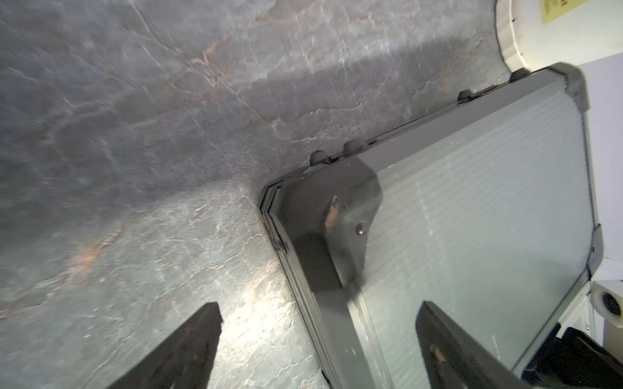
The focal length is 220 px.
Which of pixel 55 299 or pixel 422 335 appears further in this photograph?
pixel 55 299

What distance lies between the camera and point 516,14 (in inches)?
12.12

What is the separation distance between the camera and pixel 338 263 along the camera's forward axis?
0.330ft

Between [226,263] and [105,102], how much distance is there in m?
0.13

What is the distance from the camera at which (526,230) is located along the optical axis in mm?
167

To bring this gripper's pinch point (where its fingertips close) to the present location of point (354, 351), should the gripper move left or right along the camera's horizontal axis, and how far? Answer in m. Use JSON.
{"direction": "right", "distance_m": 0.020}

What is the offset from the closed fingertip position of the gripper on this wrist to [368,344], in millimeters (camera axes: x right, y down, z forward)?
(27, 21, 13)

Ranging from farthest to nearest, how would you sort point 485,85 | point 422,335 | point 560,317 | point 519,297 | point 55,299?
point 485,85, point 560,317, point 519,297, point 55,299, point 422,335

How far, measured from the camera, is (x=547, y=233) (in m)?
0.18

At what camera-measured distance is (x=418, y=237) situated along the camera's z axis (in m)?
0.12

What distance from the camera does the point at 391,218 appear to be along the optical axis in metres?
0.12

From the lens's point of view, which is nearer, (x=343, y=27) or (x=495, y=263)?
(x=495, y=263)

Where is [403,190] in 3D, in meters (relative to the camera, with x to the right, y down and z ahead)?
(0.048, -0.001, 0.118)

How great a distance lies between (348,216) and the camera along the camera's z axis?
0.335 feet

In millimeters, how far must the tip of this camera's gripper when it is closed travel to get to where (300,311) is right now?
115

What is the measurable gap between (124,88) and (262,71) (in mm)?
98

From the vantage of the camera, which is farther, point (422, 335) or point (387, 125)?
point (387, 125)

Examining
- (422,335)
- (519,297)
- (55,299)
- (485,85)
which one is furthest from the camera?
(485,85)

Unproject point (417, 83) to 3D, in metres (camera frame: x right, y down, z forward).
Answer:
(0.121, -0.120, 0.257)

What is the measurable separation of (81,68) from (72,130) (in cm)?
3.7

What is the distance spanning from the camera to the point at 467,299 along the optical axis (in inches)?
5.54

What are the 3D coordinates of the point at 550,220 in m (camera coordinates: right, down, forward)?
(0.196, 0.022, 0.181)

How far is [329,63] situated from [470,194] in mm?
162

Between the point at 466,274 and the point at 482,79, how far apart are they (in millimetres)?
295

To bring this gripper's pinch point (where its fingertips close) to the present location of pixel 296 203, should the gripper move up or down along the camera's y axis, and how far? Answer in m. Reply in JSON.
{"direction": "up", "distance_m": 0.045}

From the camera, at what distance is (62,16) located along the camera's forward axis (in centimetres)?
13.5

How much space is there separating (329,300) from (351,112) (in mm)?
173
